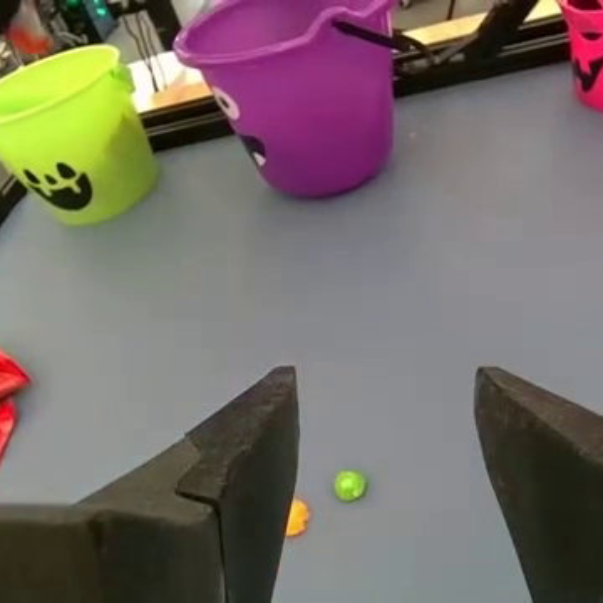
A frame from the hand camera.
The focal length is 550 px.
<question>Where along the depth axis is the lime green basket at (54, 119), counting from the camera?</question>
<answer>0.435 m</answer>
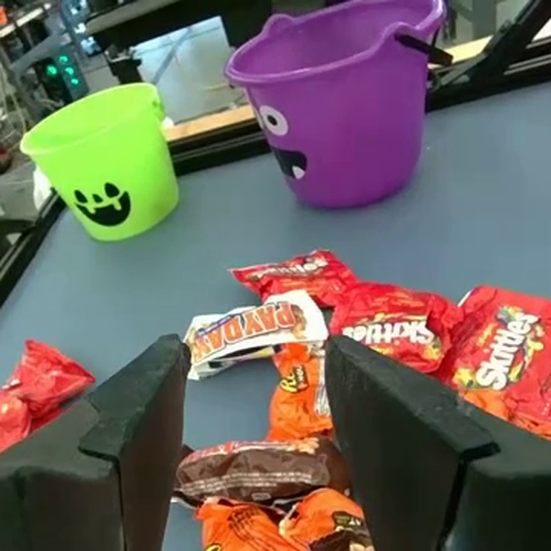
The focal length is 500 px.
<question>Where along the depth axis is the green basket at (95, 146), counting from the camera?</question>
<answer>0.441 m</answer>
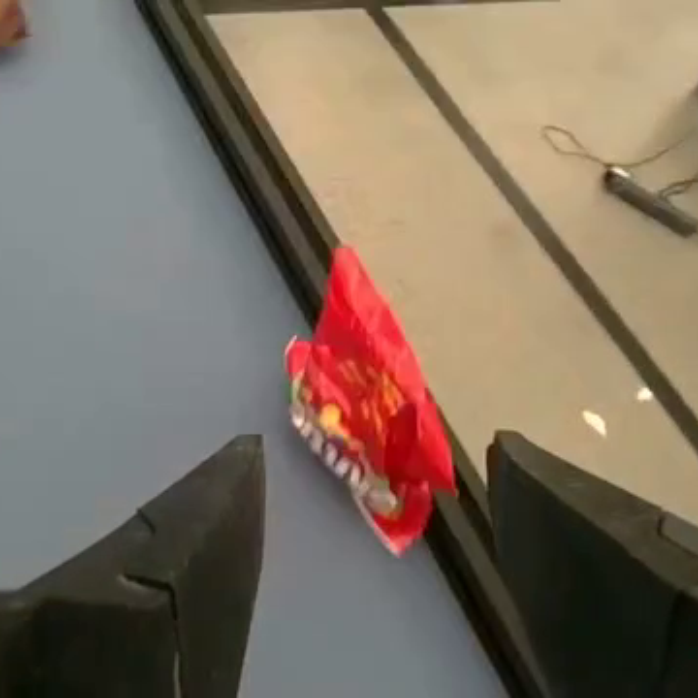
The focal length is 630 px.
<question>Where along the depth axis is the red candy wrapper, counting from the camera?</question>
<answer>0.180 m</answer>
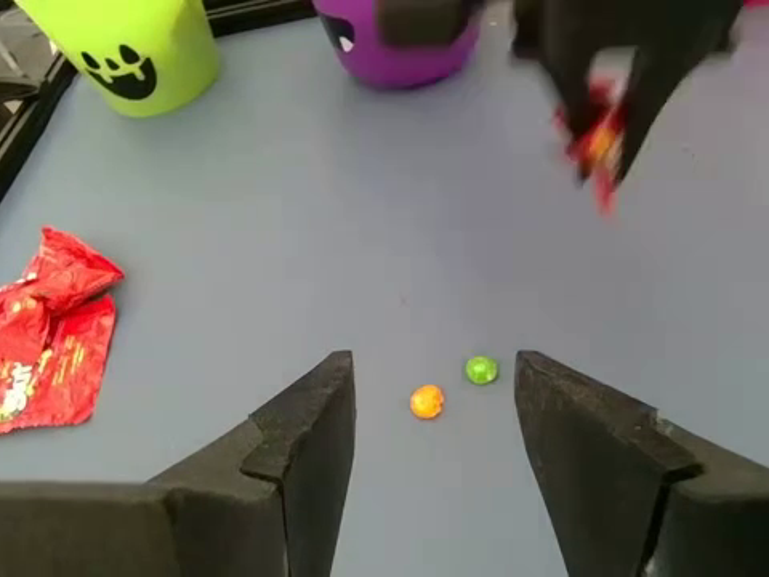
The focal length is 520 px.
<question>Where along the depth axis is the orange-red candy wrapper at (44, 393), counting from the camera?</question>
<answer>0.296 m</answer>
